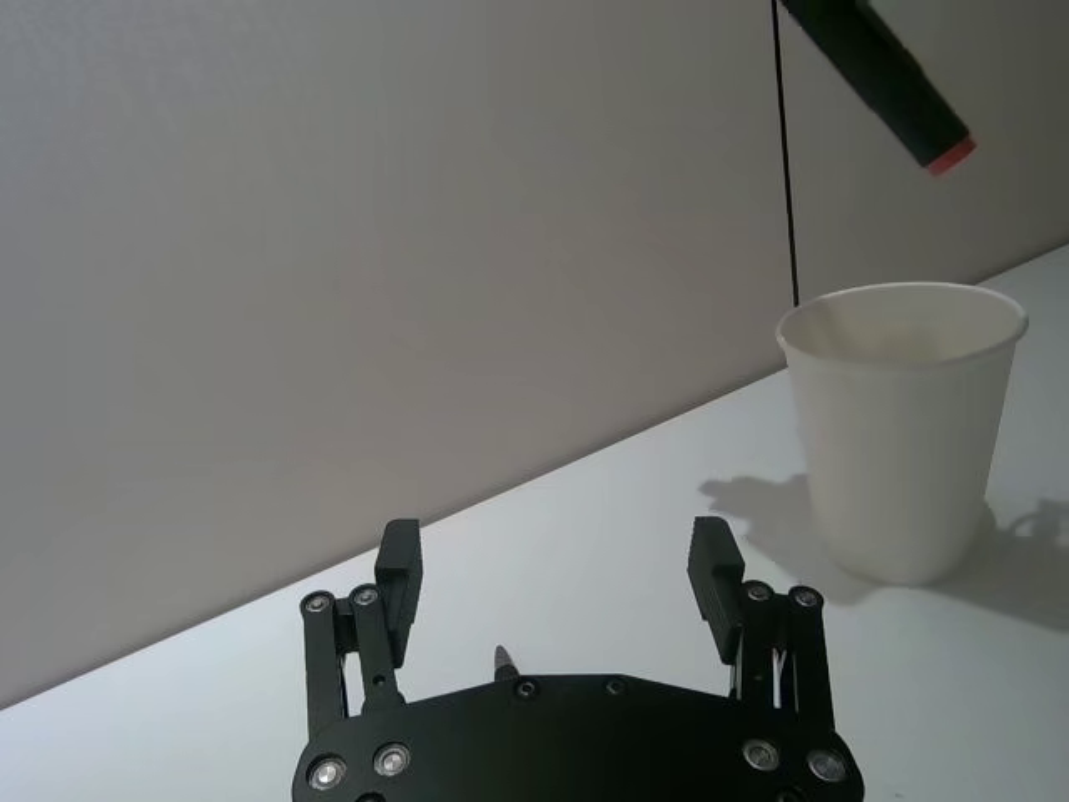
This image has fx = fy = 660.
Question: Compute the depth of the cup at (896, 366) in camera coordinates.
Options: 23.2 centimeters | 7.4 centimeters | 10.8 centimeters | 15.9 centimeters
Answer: 23.2 centimeters

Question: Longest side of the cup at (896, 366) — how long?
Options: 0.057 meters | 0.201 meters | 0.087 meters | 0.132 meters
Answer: 0.132 meters

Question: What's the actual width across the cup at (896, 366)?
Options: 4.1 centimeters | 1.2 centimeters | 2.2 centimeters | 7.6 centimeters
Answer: 7.6 centimeters

